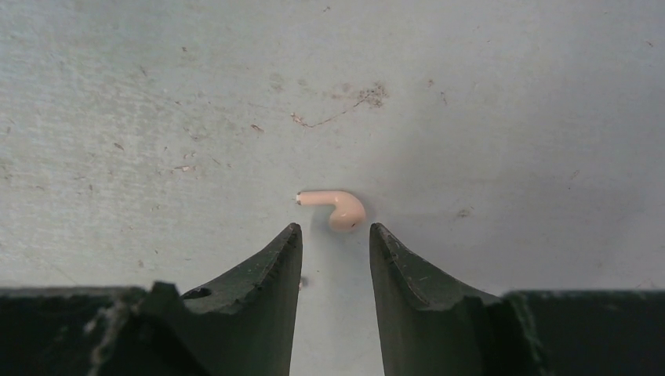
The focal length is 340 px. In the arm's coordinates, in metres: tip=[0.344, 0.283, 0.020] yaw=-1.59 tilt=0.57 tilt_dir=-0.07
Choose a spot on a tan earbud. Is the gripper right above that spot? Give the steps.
Tan earbud: at (347, 217)
Where the gripper would land: (333, 220)
Offset right in the image ≈ 0.007 m
Offset up in the image ≈ 0.002 m
Image right, in the arm's axes = (cos(yaw), sin(yaw)) = (cos(-1.59), sin(-1.59)) = (-0.019, -1.000)
Image up, in the arm's axes = (-sin(yaw), cos(yaw)) = (1.000, -0.019)
Move = offset right * image right + offset up * image up = 0.007 * (-0.019, -1.000) + 0.002 * (1.000, -0.019) = (0.002, -0.007) m
Goal = tip + move = (0.344, 0.283) + (0.002, -0.007) = (0.346, 0.276) m
Length of the move = sqrt(0.002^2 + (-0.007)^2) = 0.007 m
Lined up (within 0.02 m)? 0.007 < 0.02, so yes
